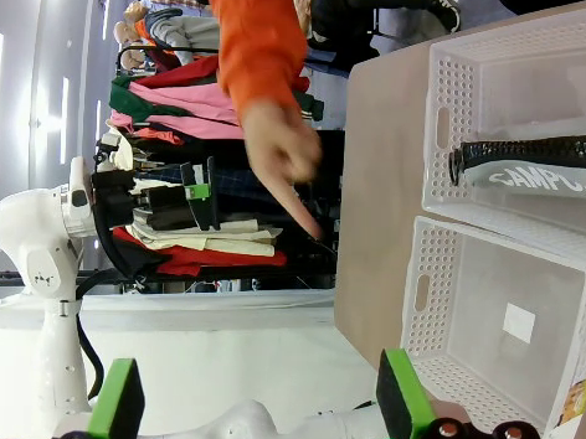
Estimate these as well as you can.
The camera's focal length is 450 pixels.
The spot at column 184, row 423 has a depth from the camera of 71 in.
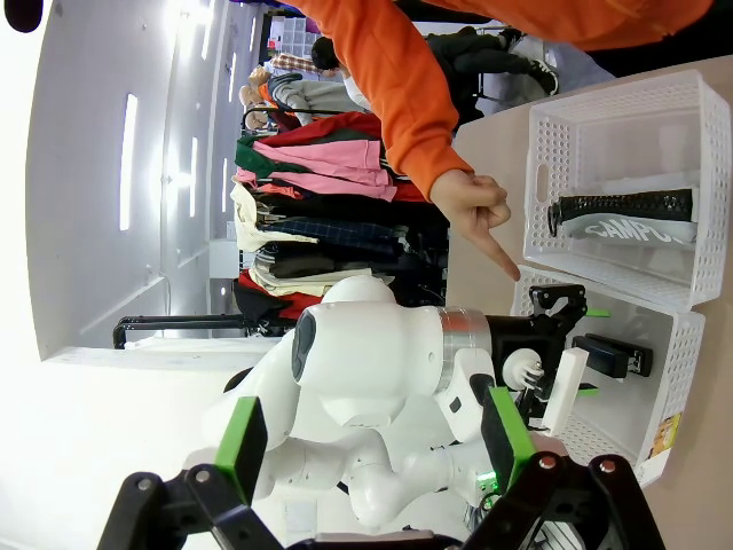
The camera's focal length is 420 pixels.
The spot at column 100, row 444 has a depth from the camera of 66 in.
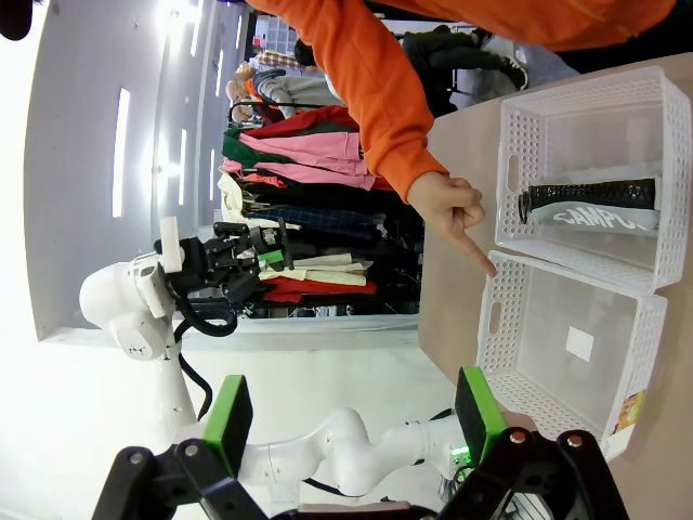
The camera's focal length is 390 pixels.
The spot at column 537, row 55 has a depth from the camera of 60 in.
